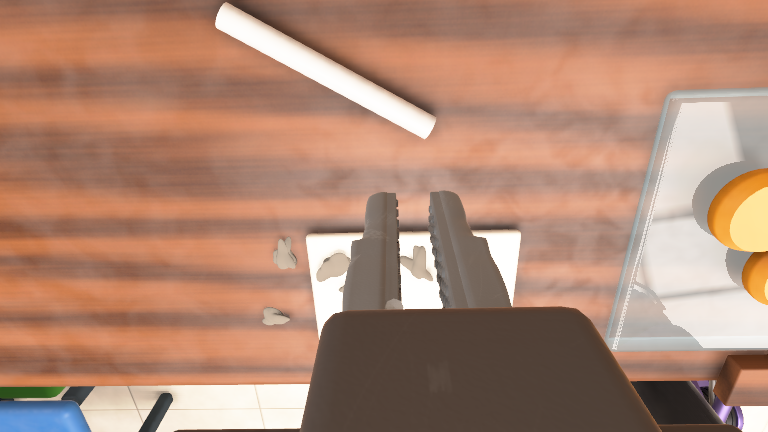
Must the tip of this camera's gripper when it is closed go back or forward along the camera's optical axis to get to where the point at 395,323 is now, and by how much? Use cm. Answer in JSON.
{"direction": "back", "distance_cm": 12.1}

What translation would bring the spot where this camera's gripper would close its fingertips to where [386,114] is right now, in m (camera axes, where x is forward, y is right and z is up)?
(0.134, -0.010, 0.070)

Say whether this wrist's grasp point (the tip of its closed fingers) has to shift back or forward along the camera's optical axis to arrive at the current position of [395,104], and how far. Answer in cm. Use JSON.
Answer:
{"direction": "forward", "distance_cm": 13.0}

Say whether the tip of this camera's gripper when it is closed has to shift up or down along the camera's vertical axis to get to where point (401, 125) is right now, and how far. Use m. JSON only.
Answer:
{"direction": "up", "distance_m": 0.063}

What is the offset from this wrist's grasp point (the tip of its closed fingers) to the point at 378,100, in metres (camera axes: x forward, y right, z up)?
(0.128, -0.015, 0.078)

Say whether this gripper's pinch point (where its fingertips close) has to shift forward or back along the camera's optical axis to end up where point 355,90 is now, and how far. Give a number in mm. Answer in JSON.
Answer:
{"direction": "forward", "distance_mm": 125}

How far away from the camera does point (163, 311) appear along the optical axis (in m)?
0.405

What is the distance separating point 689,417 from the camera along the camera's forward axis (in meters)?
0.573

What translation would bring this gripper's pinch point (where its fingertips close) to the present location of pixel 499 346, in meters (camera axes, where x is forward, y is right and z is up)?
(-0.124, 0.000, -0.015)

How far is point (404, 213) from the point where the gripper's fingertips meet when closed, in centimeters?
18.6

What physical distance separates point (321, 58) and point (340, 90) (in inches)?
0.95

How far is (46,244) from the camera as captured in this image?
0.374 m

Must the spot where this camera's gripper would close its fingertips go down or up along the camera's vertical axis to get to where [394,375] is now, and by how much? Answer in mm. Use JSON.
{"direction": "down", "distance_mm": 17}

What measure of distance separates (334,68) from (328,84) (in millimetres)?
11

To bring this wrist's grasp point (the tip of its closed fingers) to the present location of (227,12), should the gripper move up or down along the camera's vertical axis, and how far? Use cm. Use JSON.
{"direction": "up", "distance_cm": 12.9}

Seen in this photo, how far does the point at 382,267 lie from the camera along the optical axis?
116 mm

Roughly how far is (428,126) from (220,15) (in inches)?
6.09

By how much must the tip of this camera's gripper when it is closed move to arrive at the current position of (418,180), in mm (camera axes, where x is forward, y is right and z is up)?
(173, 16, 26)

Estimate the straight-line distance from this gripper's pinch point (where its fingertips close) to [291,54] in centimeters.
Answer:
17.3

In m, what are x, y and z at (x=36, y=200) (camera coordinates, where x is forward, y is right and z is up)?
(0.355, -0.290, 0.013)
